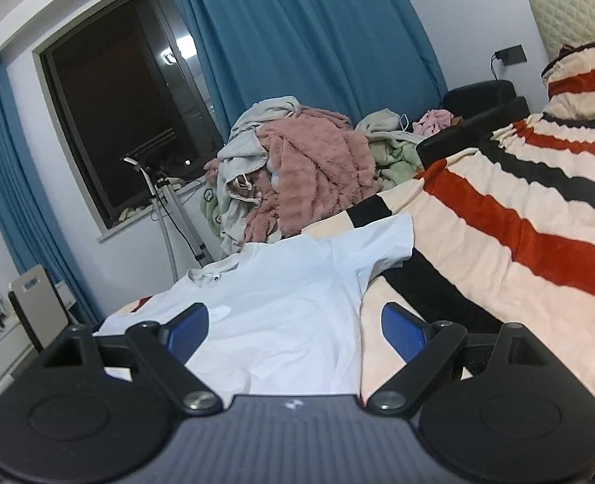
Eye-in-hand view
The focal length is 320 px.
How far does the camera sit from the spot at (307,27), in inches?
The camera is 63.1 inches from the spot at (307,27).

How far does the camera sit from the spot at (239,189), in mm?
The spot at (239,189) sits about 1336 millimeters away.

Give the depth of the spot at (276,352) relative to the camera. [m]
About 0.429 meters from the camera.

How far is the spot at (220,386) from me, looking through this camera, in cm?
About 38.8 centimeters from the camera.

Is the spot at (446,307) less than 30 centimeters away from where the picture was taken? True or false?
false

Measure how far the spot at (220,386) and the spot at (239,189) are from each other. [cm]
Close to 104.4 centimeters.

